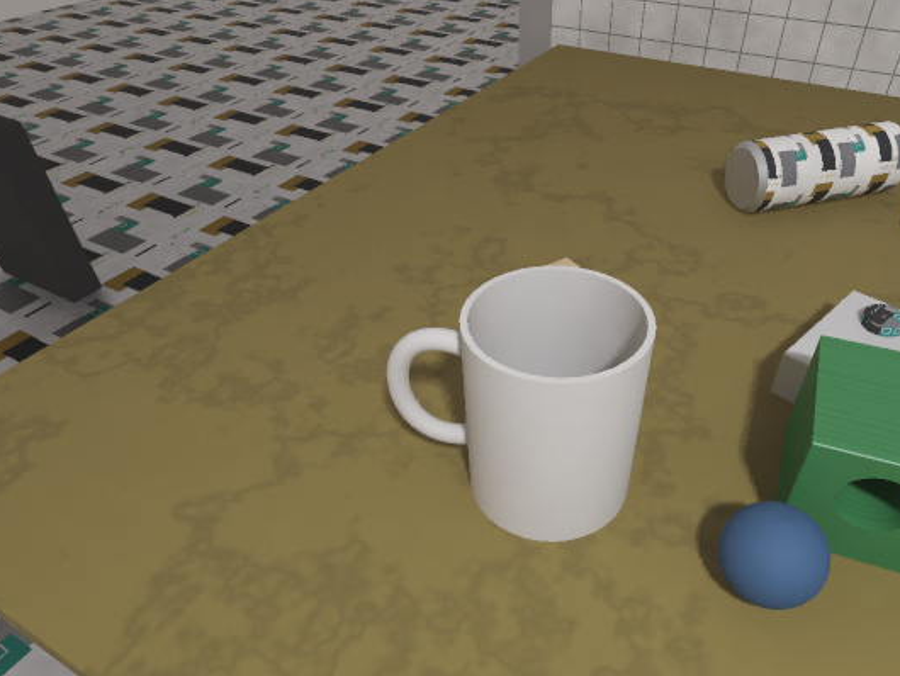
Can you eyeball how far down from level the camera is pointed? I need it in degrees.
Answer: About 38°.
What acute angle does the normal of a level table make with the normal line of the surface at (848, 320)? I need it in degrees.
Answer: About 0°.
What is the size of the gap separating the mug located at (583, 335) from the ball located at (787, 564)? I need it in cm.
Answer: About 4.6 cm.
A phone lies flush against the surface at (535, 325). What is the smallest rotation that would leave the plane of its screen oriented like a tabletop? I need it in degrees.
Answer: About 90°.
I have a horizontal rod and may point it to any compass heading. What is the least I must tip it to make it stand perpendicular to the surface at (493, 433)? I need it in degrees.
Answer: About 0°.
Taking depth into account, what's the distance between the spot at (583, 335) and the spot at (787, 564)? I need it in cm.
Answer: About 13.0 cm.
